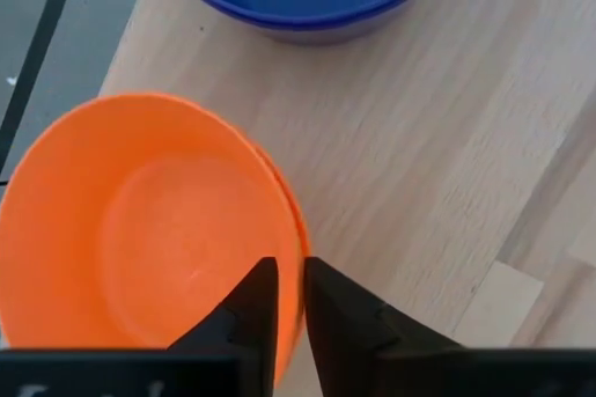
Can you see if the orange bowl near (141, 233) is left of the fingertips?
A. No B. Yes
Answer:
B
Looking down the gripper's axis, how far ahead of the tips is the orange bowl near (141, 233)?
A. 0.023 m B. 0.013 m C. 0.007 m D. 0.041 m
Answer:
D
